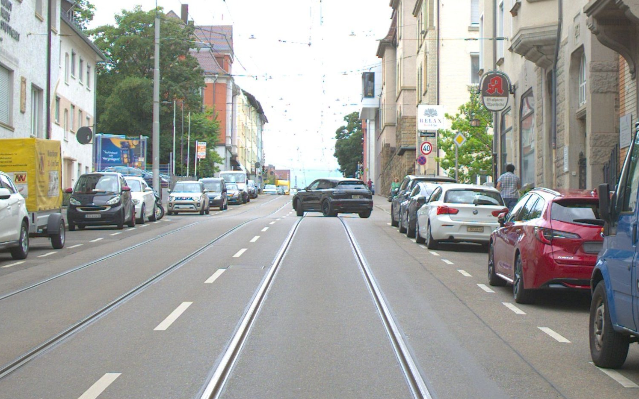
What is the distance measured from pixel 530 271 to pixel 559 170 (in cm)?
1991

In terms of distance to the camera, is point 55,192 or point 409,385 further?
point 55,192

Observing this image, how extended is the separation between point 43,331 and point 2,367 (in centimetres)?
268

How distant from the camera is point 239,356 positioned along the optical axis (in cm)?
1257

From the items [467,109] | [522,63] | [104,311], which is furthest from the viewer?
[467,109]

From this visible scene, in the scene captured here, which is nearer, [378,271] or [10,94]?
[378,271]

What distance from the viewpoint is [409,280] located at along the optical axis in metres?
21.0

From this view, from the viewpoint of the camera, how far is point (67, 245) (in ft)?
96.8

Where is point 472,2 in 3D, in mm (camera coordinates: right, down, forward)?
(8274, -10581, 79070)

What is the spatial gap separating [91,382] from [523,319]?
6.60m

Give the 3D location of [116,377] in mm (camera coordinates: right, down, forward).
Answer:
(-1527, 1328, 11034)

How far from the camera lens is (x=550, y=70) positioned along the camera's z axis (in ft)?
129

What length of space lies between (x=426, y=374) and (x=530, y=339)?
2.92m

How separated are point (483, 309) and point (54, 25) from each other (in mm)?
33436

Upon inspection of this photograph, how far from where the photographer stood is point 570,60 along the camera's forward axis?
118 feet

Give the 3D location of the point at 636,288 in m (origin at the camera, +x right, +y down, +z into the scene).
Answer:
(2.35, 0.66, 10.83)

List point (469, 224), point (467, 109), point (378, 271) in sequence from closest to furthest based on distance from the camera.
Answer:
point (378, 271), point (469, 224), point (467, 109)

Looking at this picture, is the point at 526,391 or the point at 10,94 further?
the point at 10,94

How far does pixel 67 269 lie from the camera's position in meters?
22.9

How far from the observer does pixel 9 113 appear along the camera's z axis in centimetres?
4124

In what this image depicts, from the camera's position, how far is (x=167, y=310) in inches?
636

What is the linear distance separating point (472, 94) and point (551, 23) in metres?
42.9

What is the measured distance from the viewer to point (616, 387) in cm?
1081
